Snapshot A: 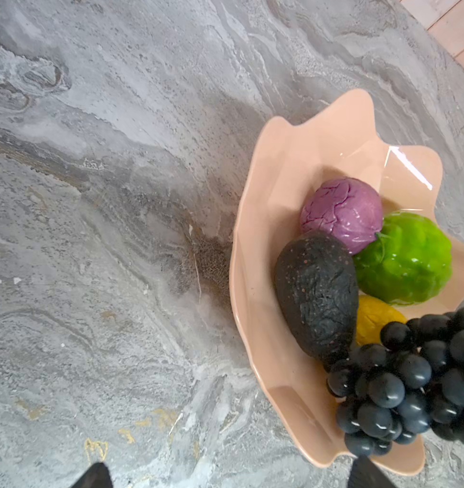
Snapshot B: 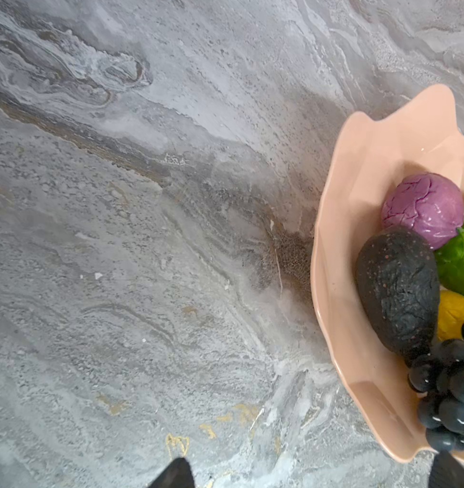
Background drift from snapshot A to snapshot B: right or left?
Right.
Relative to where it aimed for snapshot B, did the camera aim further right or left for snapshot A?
Right.
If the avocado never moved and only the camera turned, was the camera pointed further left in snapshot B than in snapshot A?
Yes.
